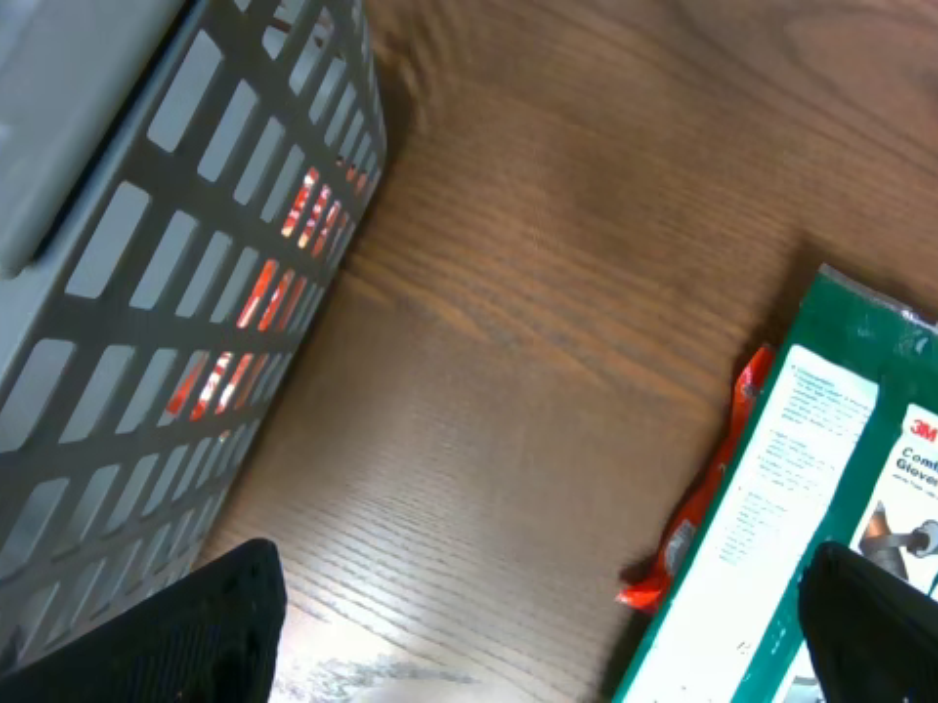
- Which way should the grey lattice basket near (100, 360) slide to get closer to the centre of the photo, left or right?
- Right
- Compared with the spot now at the image centre, does the packet near (643, 594) slip out of the picture later or earlier when the camera turns right?
- Later
